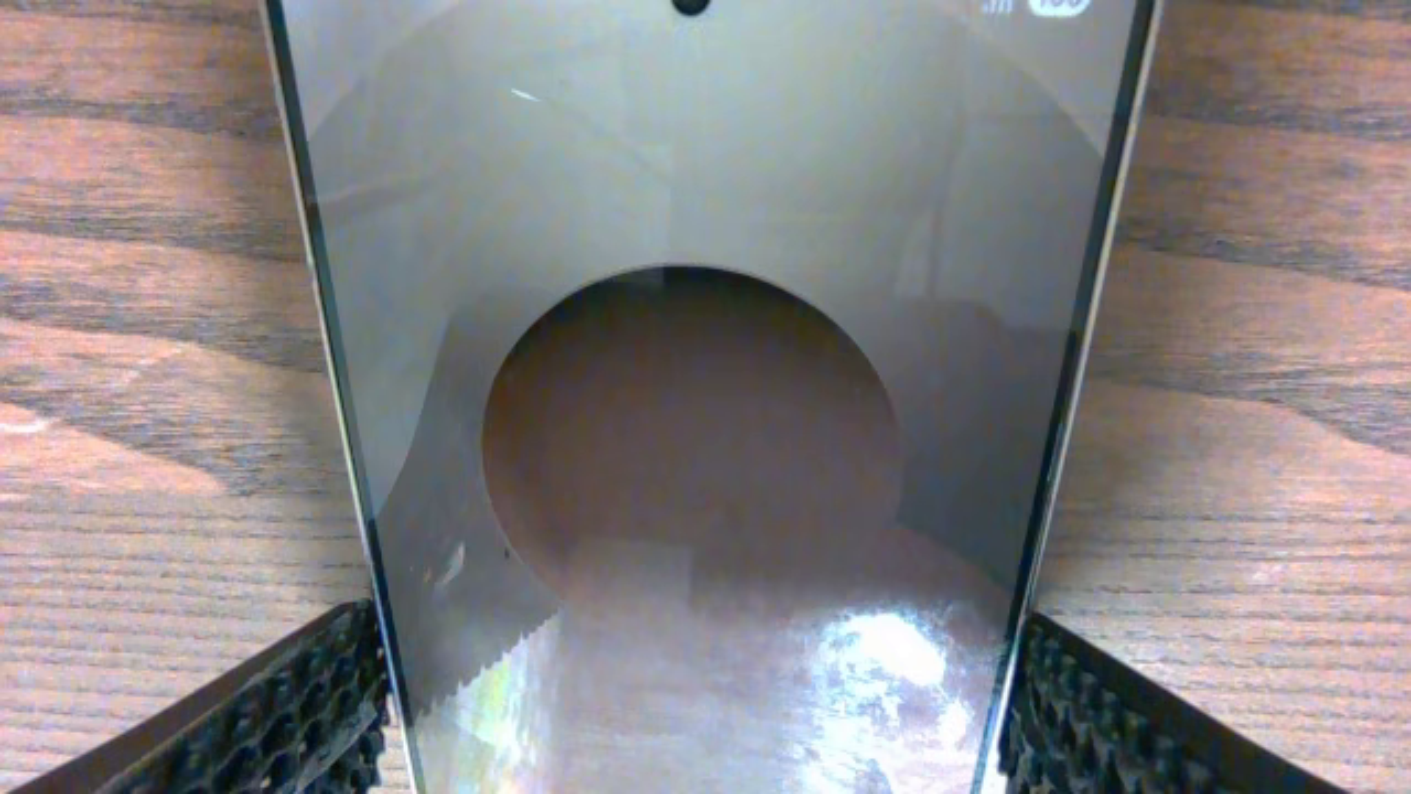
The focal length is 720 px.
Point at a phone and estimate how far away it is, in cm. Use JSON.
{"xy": [708, 228], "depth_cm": 7.3}
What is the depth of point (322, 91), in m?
0.070
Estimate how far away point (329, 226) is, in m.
0.075
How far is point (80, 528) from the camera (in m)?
0.096
